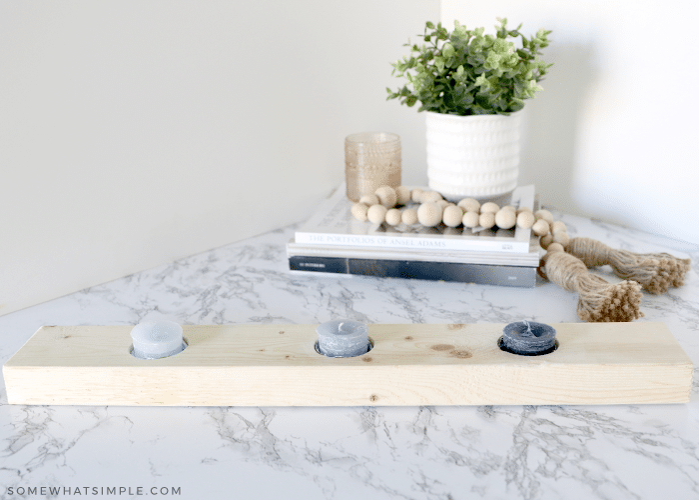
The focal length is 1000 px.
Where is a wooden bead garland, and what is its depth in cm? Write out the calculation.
Location: (437, 210)
Edges: (353, 204), (549, 214)
Size in the image = sqrt((549 - 353)^2 + (214 - 204)^2) = 196 px
Real size ≈ 23.0 cm
Depth = focal length * real size / size in the image = 1000 * 23.0 / 196 = 117.3 cm
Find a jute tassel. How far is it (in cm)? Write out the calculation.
Location: (632, 264)
Edges: (566, 246), (683, 278)
Size in the image = sqrt((683 - 566)^2 + (278 - 246)^2) = 121 px
Real size ≈ 13.4 cm
Depth = focal length * real size / size in the image = 1000 * 13.4 / 121 = 110.7 cm
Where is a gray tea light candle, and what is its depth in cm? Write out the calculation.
Location: (157, 339)
Edges: (133, 341), (182, 338)
Size in the image = sqrt((182 - 133)^2 + (341 - 338)^2) = 49 px
Real size ≈ 4.6 cm
Depth = focal length * real size / size in the image = 1000 * 4.6 / 49 = 93.9 cm
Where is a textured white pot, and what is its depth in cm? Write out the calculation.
Location: (472, 154)
Edges: (427, 157), (518, 152)
Size in the image = sqrt((518 - 427)^2 + (157 - 152)^2) = 91 px
Real size ≈ 11.0 cm
Depth = focal length * real size / size in the image = 1000 * 11.0 / 91 = 120.9 cm
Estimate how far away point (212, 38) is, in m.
1.222
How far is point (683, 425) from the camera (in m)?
0.891
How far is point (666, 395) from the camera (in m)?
0.910
